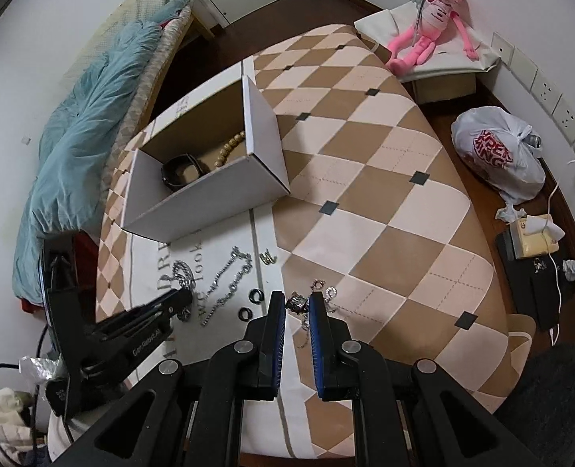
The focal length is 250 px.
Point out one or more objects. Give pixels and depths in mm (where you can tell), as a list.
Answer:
- small charm (298,304): 133 mm
- checkered cloth (378,188): 197 mm
- teal blanket (95,125)
- pink plush toy (430,25)
- plastic bag (498,152): 371 mm

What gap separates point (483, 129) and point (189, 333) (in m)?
0.73

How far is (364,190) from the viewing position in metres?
0.20

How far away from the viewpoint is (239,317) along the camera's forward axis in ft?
0.70

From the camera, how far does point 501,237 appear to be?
1.483ft

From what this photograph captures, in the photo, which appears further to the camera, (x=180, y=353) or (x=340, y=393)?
(x=180, y=353)

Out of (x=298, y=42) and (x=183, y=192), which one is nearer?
(x=183, y=192)

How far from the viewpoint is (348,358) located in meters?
0.07

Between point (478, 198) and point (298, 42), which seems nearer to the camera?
point (298, 42)

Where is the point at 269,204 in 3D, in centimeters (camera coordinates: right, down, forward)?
(-1.8, -2.8, 24.0)

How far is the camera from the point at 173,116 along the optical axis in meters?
0.40

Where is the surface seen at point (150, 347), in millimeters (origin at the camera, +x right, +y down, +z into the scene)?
(-100, 82, 144)

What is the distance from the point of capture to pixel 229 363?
0.219 ft

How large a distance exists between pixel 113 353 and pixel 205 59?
2.08 metres

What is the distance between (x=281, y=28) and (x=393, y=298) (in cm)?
176.8

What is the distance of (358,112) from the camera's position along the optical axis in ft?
0.75

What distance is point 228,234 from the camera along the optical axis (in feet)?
0.82

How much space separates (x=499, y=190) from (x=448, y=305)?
1.908ft
